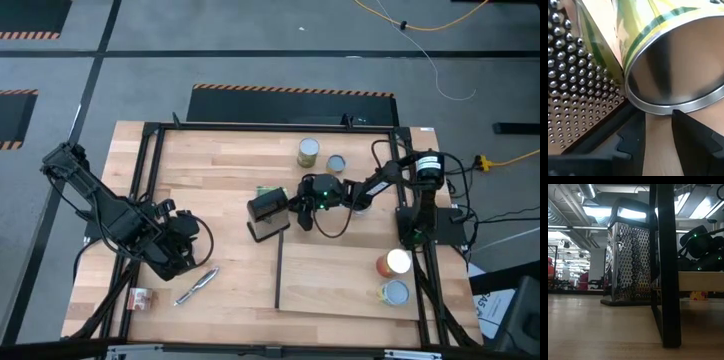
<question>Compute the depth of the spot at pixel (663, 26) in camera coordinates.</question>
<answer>about 0.067 m</answer>
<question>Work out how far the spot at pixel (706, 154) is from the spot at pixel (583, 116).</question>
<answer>about 0.067 m</answer>
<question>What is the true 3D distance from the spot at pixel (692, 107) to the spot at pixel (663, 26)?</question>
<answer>about 0.061 m</answer>
